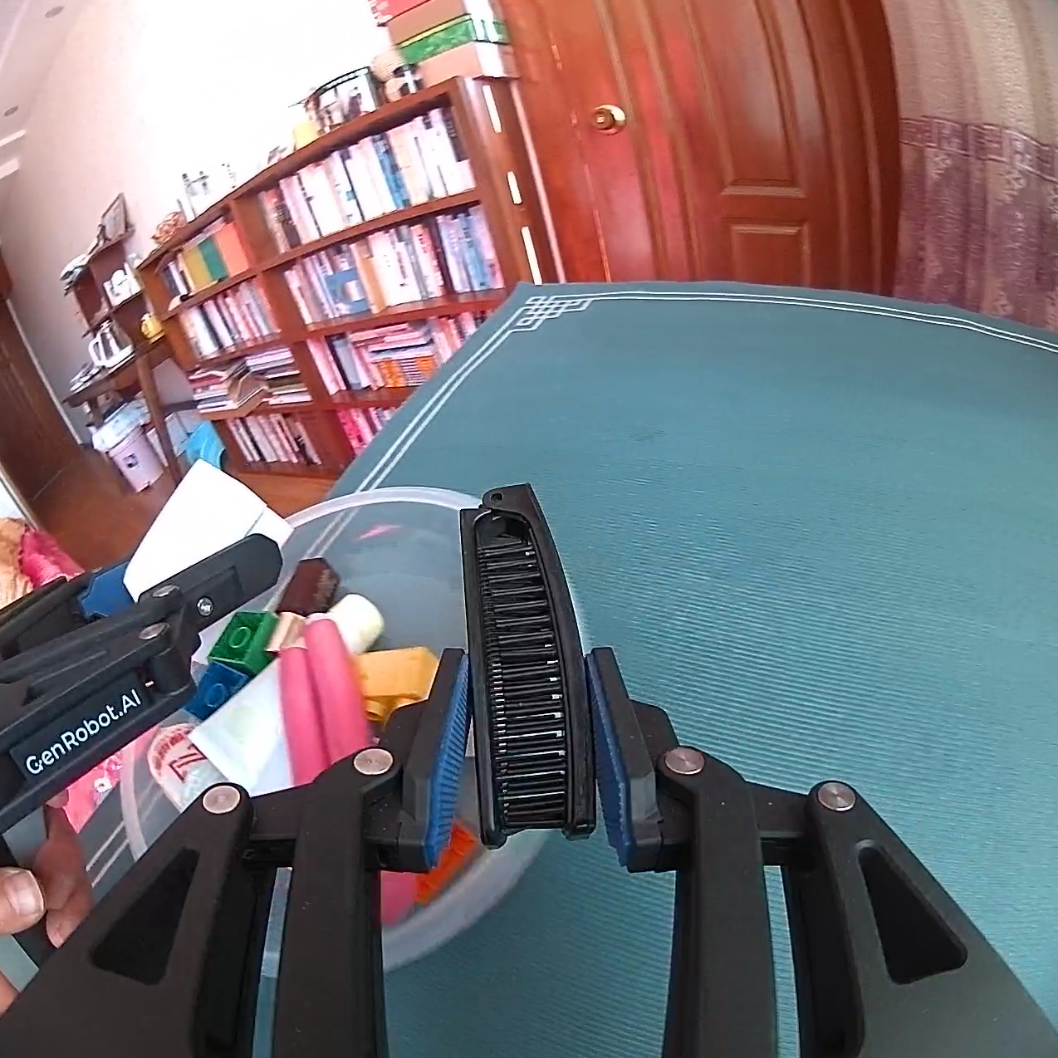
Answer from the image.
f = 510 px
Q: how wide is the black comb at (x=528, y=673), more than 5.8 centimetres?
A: No
